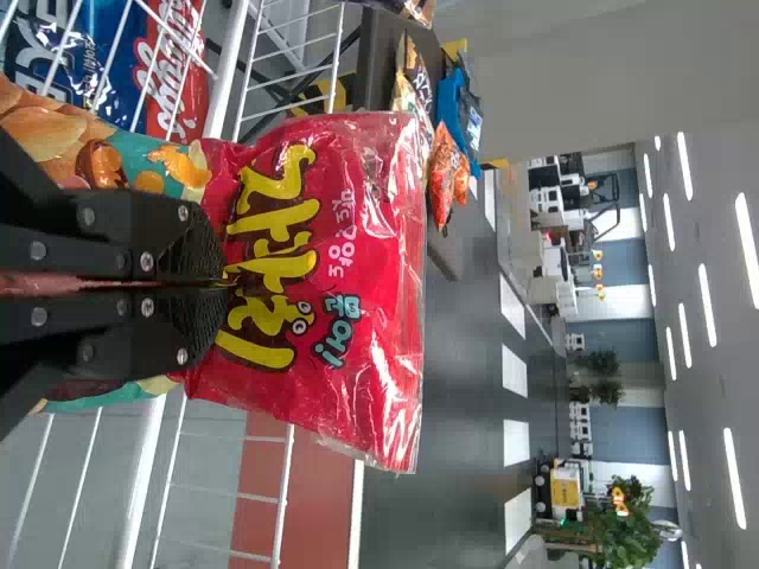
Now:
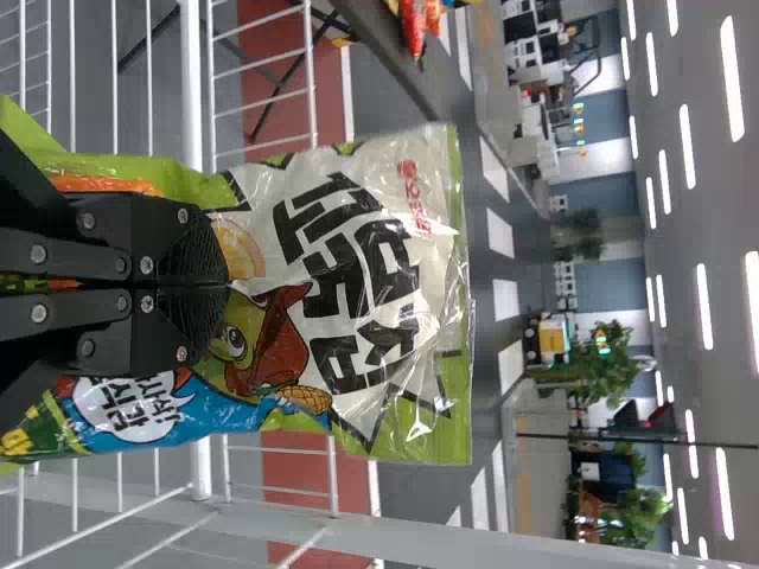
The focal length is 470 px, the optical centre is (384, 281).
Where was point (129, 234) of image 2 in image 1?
on the gripper
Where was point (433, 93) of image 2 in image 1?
[455, 255]
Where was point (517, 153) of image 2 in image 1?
[536, 291]
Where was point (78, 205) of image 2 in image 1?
on the gripper
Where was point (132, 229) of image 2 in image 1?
on the gripper
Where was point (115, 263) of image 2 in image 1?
on the gripper
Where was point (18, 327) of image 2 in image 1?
on the gripper
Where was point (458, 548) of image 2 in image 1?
out of view
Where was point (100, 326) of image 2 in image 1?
on the gripper
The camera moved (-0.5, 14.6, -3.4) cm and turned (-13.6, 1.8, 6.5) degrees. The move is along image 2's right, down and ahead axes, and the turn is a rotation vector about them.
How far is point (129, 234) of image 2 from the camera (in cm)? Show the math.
In image 1: it moves with the camera, so can't triangulate
Estimated depth ~ 12.1 cm
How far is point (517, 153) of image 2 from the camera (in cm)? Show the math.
In image 1: (536, 291)
Lens distortion: small
Corrected for the turn = (536, 291) rotated by (13.6, -1.8, -6.5) degrees = (518, 161)
Disparity in y = 161 - 153 = 8 px, too small to triangulate
Estimated depth ~ 652.9 cm
